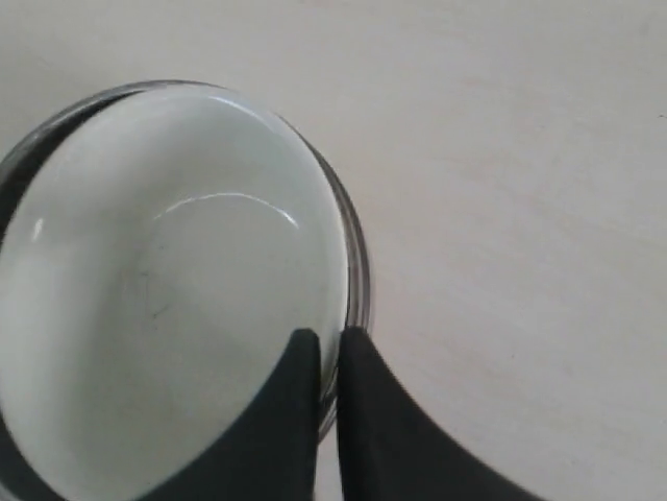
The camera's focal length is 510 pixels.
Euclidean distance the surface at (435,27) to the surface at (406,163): 70 millimeters
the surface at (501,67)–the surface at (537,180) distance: 56 millimeters
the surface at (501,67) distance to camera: 235 millimeters
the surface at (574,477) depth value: 191 millimeters
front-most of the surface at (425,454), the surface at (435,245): The surface at (425,454)
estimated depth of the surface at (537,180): 220 millimeters
